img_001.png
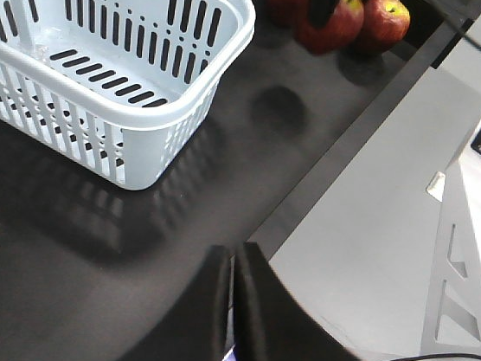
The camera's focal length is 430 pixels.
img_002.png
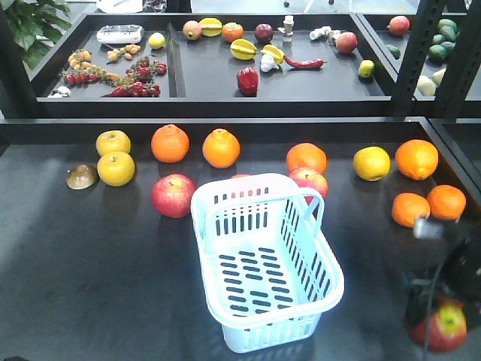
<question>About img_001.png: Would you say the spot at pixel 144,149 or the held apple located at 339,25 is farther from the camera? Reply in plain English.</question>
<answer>The held apple located at 339,25 sits farther back.</answer>
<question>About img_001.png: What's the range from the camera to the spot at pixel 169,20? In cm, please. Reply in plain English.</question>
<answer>It's roughly 62.4cm from the lens.</answer>
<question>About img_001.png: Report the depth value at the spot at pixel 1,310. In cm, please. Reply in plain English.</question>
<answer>Roughly 35.7cm from the viewpoint.</answer>
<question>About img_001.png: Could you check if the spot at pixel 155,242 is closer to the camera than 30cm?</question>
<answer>no</answer>
